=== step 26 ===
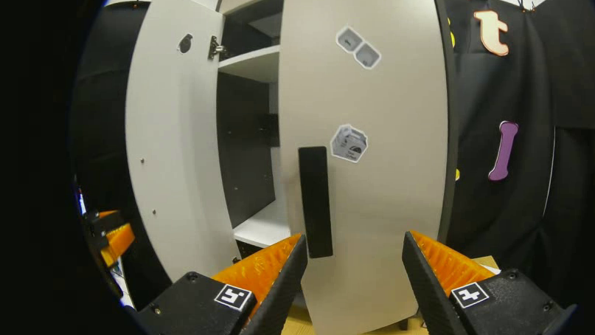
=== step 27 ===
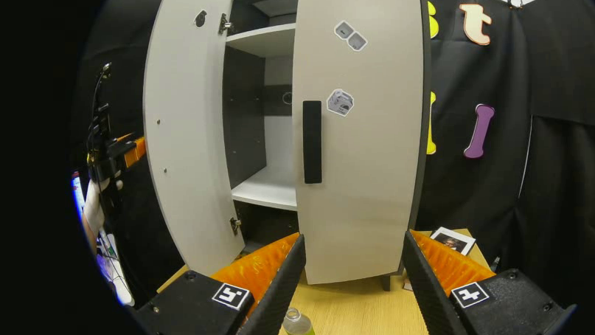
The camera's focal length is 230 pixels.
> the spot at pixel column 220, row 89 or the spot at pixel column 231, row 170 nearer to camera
the spot at pixel column 220, row 89
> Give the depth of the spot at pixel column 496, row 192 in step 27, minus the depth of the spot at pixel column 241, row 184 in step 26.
218 millimeters
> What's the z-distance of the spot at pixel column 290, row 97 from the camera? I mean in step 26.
232 millimeters
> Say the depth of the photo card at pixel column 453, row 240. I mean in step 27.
575 millimeters
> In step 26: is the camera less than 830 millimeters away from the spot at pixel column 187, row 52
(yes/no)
yes
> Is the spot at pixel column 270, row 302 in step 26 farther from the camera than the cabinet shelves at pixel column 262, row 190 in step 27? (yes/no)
no
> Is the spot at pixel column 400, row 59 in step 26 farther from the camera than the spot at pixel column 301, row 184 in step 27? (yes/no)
no
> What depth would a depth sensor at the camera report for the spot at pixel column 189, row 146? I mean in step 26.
440 millimeters
